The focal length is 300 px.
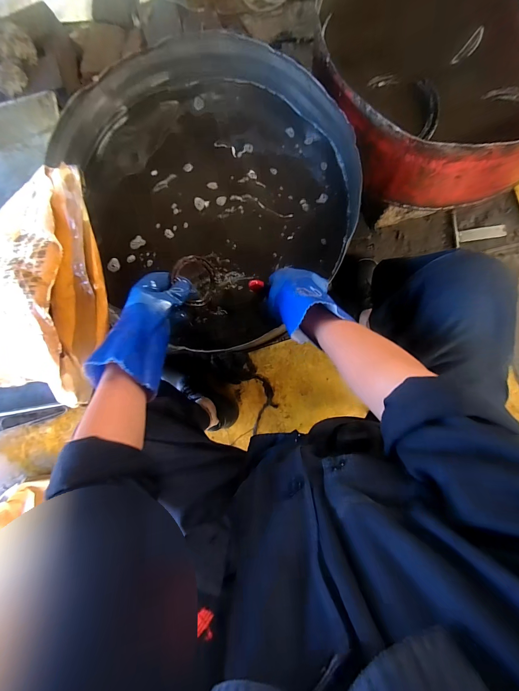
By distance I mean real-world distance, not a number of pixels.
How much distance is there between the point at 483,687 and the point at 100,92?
2.771 ft

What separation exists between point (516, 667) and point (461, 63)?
2.765 feet

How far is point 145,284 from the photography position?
1.591 ft

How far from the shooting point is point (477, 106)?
585 mm

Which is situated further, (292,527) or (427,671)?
(292,527)

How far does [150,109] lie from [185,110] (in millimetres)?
70

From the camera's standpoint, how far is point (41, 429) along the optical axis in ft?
3.000

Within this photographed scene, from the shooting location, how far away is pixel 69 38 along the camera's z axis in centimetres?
85.6

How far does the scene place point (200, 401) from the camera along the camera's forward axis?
2.496 ft

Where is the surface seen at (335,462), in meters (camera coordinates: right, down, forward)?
(0.071, 0.110, 0.281)

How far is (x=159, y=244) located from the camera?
609mm

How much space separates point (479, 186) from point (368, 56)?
0.333 meters

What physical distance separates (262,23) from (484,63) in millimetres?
690

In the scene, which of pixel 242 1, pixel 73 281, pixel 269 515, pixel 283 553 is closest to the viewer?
pixel 283 553

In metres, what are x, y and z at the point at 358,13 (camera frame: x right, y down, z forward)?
(0.188, -0.632, 0.572)

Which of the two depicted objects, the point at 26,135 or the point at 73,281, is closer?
the point at 73,281

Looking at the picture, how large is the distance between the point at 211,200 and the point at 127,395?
422 millimetres

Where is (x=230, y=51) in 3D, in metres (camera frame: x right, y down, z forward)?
(-0.052, -0.539, 0.549)

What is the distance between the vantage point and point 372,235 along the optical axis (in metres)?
0.827

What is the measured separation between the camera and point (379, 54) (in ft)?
1.898

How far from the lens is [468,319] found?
1.212 feet

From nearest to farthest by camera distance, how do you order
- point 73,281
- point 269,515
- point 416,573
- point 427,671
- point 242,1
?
1. point 427,671
2. point 416,573
3. point 269,515
4. point 73,281
5. point 242,1

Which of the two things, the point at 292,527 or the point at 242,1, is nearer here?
the point at 292,527
